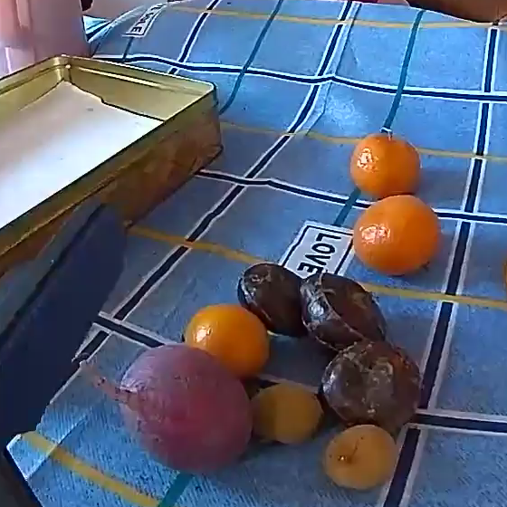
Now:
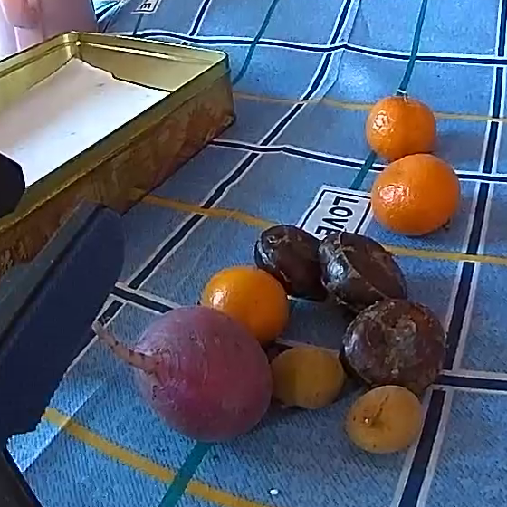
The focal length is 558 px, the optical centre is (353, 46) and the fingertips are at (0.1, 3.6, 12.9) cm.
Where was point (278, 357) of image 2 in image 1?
[258, 393]
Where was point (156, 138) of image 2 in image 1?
[143, 169]
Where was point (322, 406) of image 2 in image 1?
[300, 443]
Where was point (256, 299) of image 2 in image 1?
[238, 336]
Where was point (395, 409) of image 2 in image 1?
[370, 447]
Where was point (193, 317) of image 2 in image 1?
[175, 356]
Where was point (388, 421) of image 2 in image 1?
[363, 458]
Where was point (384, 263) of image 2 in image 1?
[363, 304]
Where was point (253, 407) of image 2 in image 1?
[233, 442]
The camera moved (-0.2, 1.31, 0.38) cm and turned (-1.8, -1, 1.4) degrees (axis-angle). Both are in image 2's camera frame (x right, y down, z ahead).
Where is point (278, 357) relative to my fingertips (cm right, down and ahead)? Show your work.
Same point in image 1: (258, 393)
Lens distortion: too large to triangulate
Depth ≈ 18.7 cm
Right of the camera ≈ -2.9 cm
Down from the camera ≈ 11.8 cm
Offset = (right, down, depth) − fingertips = (-2.9, 11.8, 18.7) − (0.1, 3.6, 12.9) = (-3.0, 8.2, 5.8) cm
Is that point where the fingertips would close? no
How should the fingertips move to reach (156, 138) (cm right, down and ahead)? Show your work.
Same point in image 1: (143, 169)
Lens distortion: too large to triangulate
Depth ≈ 33.2 cm
Right of the camera ≈ -12.4 cm
Down from the camera ≈ 5.8 cm
Offset = (right, down, depth) − fingertips = (-12.4, 5.8, 33.2) − (0.1, 3.6, 12.9) = (-12.5, 2.2, 20.3) cm
Is that point where the fingertips would close? no
